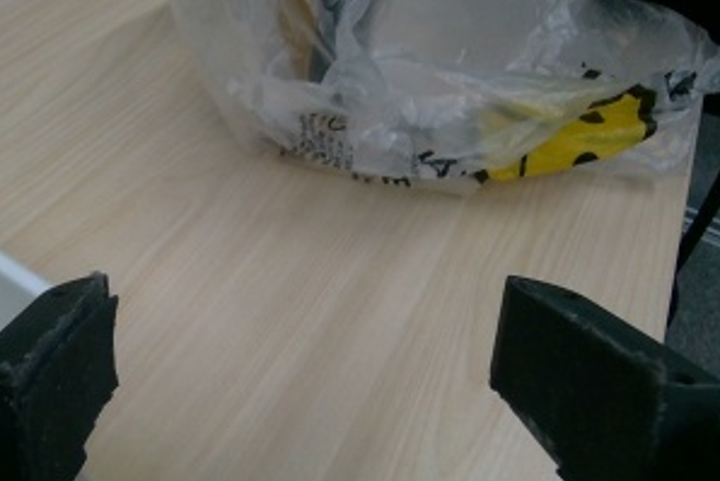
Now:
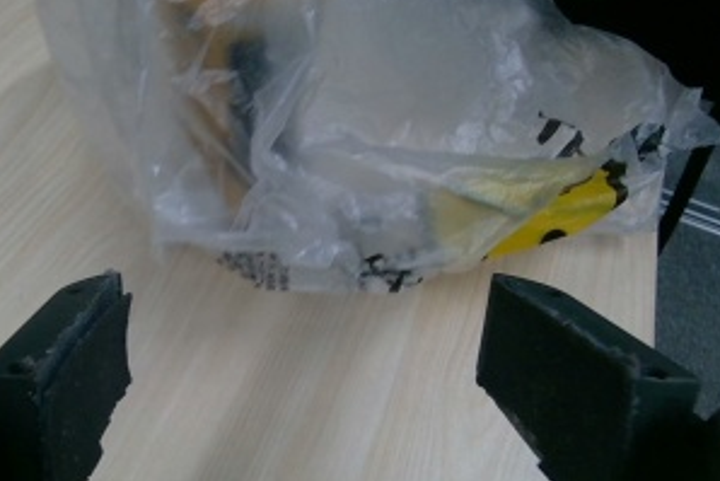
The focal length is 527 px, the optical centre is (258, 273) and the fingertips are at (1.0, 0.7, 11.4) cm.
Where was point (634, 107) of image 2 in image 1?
[671, 59]
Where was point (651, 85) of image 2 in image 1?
[689, 43]
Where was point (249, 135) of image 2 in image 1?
[335, 24]
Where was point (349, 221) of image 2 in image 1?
[406, 118]
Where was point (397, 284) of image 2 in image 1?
[443, 172]
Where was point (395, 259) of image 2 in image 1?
[443, 154]
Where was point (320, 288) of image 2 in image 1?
[378, 170]
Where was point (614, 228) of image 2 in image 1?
[645, 170]
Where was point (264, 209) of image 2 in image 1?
[342, 78]
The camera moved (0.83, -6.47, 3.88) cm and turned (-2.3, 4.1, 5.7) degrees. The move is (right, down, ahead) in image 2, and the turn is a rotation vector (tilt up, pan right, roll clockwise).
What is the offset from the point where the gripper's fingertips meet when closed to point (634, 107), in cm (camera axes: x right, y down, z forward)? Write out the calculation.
Match in image 1: (671, 59)
Lens distortion: small
Corrected for the turn = (671, 59) rotated by (2.3, -4.1, -5.7) degrees = (597, 8)
Disparity in y = 8 - 107 = -99 px
Pixels from centre = 8 - 273 = -265 px
Depth = (focal length * move down - pixels from centre * move ahead) / disparity = (527 * (-6.47) - (-265) * 3.88) / (-99) = (-3409.69 - (-1028.2)) / (-99) = -2381.49 / (-99) = 24.1 cm
Right of the camera ~ 17.4 cm
Down from the camera ~ -7.7 cm
From the fingertips = (right, down, depth) - fingertips = (17.4, -7.7, 24.1) - (1.0, 0.7, 11.4) = (16.4, -8.4, 12.7) cm
Would the fingertips close on that exact spot? no
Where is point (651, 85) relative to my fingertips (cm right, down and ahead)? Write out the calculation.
Match in image 1: (689, 43)
Lens distortion: small
Corrected for the turn = (689, 43) rotated by (2.3, -4.1, -5.7) degrees = (612, -9)
Disparity in y = -9 - 85 = -94 px
Pixels from centre = -9 - 273 = -282 px
Depth = (focal length * move down - pixels from centre * move ahead) / disparity = (527 * (-6.47) - (-282) * 3.88) / (-94) = (-3409.69 - (-1094.16)) / (-94) = -2315.53 / (-94) = 24.6 cm
Right of the camera ~ 18.5 cm
Down from the camera ~ -8.9 cm
From the fingertips = (right, down, depth) - fingertips = (18.5, -8.9, 24.6) - (1.0, 0.7, 11.4) = (17.5, -9.6, 13.2) cm
Would the fingertips close on that exact spot? no
